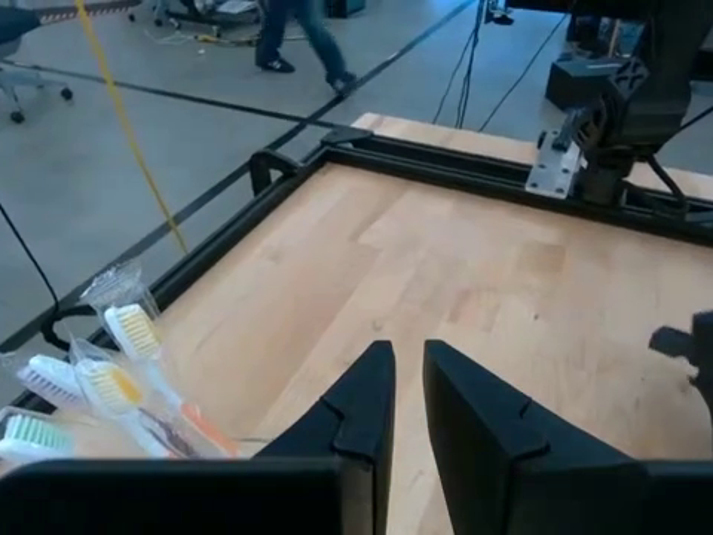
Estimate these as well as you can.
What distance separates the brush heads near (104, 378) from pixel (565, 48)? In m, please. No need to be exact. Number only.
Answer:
4.03
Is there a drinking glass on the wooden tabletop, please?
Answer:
No, there isn't.
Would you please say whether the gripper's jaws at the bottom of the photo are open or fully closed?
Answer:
The jaws are slightly open, with a narrow gap between them.
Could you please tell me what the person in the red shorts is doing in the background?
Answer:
The person in the background is actually wearing blue trousers, and appears to be walking.
